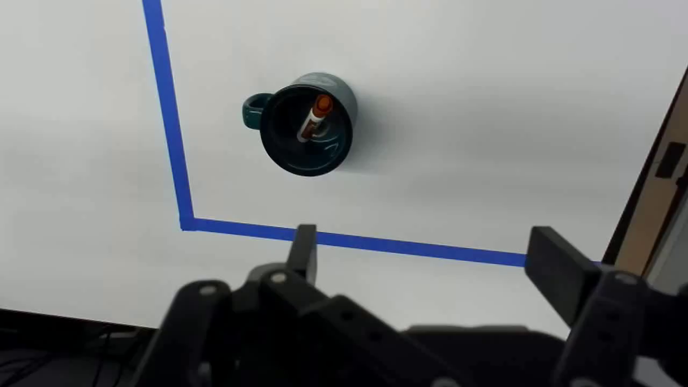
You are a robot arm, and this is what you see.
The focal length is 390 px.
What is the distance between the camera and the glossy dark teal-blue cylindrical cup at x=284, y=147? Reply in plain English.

I'd estimate 45.3 cm.

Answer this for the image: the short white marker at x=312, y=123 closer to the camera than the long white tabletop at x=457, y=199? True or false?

true

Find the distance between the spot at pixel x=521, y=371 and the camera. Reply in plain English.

8.3 cm or so.

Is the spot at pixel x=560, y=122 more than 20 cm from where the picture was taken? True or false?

true

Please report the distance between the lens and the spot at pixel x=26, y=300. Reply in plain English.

Close to 76.8 cm.

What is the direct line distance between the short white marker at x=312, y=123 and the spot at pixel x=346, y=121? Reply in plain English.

About 4.0 cm.

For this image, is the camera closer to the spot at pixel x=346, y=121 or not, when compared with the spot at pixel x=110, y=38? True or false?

true

